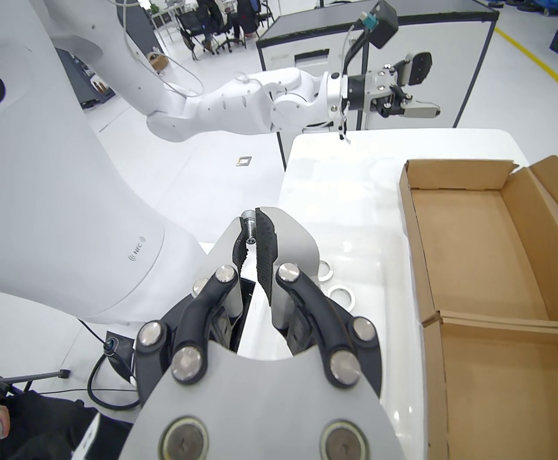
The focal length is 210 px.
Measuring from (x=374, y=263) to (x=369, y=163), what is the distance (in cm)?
28.9

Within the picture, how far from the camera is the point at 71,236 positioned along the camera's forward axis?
242mm

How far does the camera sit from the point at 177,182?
1.854m

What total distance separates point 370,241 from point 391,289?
0.328ft

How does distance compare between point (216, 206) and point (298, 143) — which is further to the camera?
point (216, 206)

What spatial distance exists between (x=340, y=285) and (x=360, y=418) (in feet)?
1.147

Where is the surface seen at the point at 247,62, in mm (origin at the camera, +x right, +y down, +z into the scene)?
(-332, -2432, 3125)

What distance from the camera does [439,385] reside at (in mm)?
236

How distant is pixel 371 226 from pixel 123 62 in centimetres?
55.5

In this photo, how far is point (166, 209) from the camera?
1.655m

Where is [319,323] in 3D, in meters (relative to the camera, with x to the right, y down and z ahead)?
(0.017, 0.034, 0.069)

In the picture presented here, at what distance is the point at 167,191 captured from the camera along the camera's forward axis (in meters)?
1.806

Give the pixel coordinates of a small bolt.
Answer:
(249,227)

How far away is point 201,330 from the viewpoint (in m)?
0.066

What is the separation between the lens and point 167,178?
1922 mm

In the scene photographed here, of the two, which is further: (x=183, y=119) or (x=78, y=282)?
(x=183, y=119)

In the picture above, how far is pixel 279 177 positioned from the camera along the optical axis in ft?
5.076

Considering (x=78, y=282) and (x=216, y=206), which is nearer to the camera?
(x=78, y=282)
